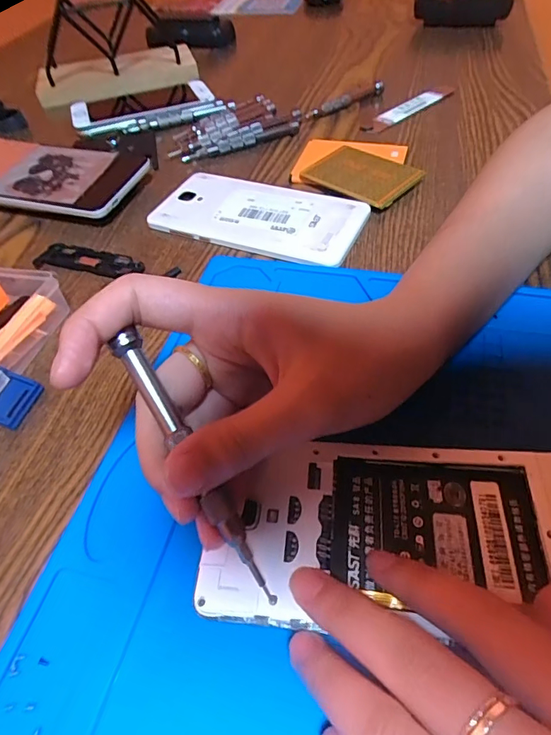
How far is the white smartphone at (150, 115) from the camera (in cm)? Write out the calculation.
Opposite edges: (72, 127), (222, 101)
Actual span parallel to the image plane ≈ 14.7 cm
Span in pixels = √((222 − 72)² + (127 − 101)²) = 152 px
Focal length ≈ 460 px
Depth = focal length × actual span / span in pixels = 460 × 14.7 / 152 = 44.5 cm
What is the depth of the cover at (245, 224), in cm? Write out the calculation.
Opposite edges: (162, 201), (357, 237)
Actual span parallel to the image plane ≈ 13.8 cm
Span in pixels = √((357 − 162)² + (237 − 201)²) = 198 px
Depth = focal length × actual span / span in pixels = 460 × 13.8 / 198 = 32.1 cm
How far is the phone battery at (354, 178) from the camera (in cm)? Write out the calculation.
Opposite edges: (301, 177), (422, 172)
Actual span parallel to the image plane ≈ 9.0 cm
Span in pixels = √((422 − 301)² + (177 − 172)²) = 121 px
Depth = focal length × actual span / span in pixels = 460 × 9.0 / 121 = 34.2 cm
